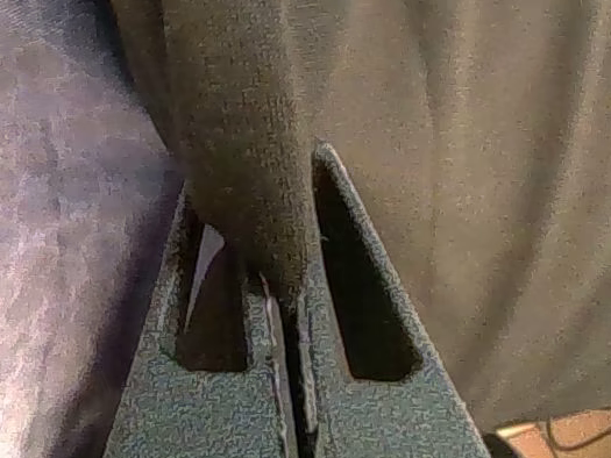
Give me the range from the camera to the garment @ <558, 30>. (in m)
The camera is 0.178 m from the garment @ <558, 30>.
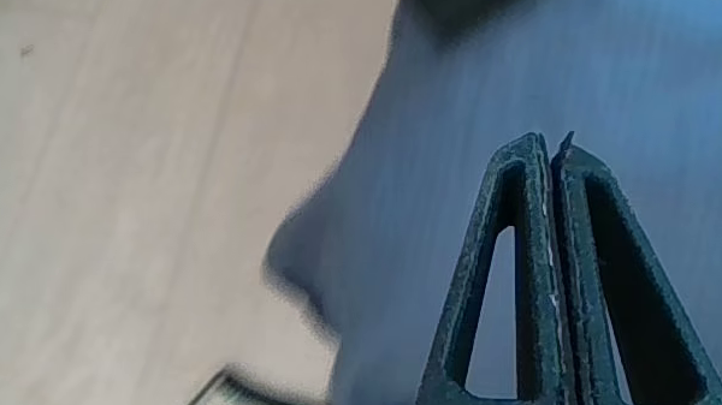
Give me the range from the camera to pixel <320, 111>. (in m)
The camera is 1.097 m from pixel <320, 111>.
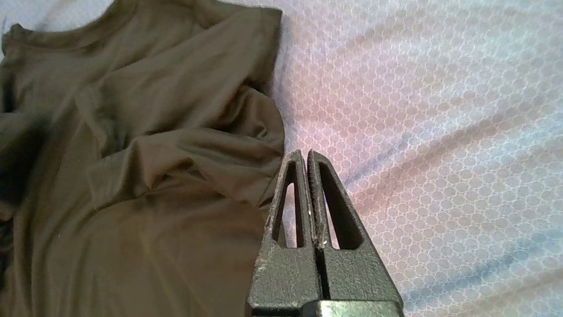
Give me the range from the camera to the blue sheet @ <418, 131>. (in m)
The camera is 0.201 m from the blue sheet @ <418, 131>.
